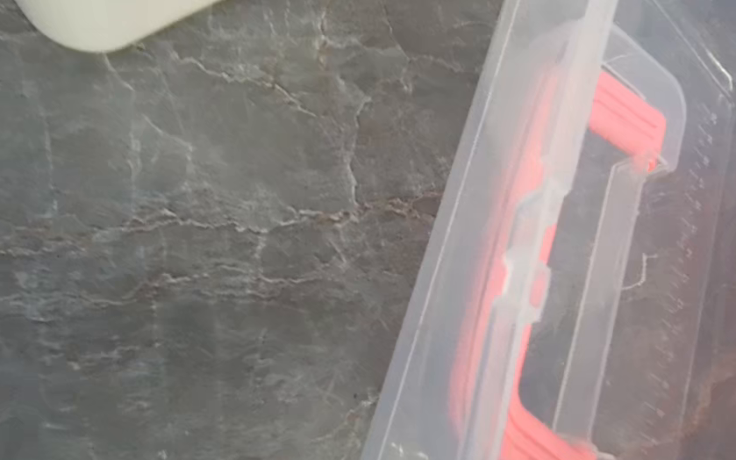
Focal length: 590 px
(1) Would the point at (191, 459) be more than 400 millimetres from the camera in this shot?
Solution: No
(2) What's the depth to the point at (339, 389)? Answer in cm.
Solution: About 18.8 centimetres
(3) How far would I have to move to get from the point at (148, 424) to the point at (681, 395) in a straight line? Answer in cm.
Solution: About 18.6 centimetres
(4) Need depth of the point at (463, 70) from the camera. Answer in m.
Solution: About 0.238 metres
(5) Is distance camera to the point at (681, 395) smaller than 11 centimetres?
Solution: No
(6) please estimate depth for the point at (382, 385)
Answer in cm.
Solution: About 19.2 centimetres
